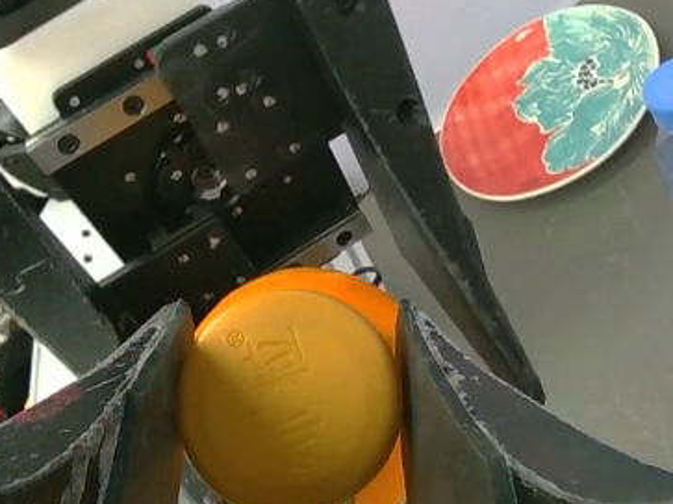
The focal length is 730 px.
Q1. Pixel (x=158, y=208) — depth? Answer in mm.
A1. It's about 212 millimetres away.

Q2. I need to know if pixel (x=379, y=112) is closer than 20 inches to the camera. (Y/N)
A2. Y

